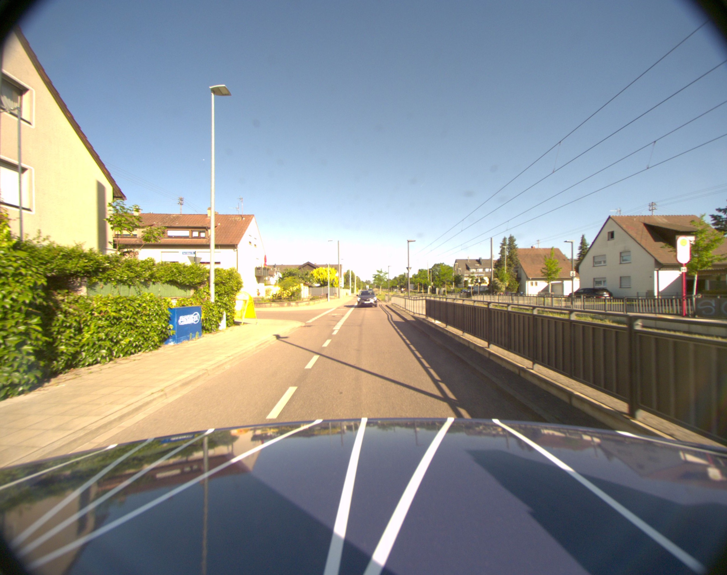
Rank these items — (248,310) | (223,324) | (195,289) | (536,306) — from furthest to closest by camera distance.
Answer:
(536,306) > (248,310) > (223,324) > (195,289)

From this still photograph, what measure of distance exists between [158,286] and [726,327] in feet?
55.3

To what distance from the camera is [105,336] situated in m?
5.09

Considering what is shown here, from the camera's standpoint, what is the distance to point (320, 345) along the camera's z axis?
25.8 ft

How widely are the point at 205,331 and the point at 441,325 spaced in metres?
8.08

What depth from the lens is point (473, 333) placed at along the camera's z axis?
606cm

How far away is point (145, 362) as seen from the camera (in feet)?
19.0

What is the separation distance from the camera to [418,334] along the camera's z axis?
8.76 meters

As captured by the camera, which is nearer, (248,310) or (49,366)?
(49,366)

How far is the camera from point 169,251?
27.5 metres

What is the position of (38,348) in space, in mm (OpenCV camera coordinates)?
(-4901, 876, 3832)

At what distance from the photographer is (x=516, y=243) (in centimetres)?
4666

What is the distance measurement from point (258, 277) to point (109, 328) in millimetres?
29870

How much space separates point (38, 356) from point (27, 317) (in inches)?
23.9

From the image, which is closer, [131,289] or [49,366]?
[49,366]

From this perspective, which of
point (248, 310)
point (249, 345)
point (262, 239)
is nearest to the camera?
point (249, 345)

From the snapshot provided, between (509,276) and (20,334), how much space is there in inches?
1688

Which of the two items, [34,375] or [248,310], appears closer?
[34,375]

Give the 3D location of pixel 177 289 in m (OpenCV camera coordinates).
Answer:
(-5.49, -0.03, 7.49)

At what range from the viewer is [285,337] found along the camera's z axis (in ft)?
30.7

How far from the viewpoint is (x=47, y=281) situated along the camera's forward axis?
4.27m

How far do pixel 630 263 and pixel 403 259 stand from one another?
29664 mm

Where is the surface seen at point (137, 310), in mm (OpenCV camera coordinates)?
(-5275, 470, 5907)
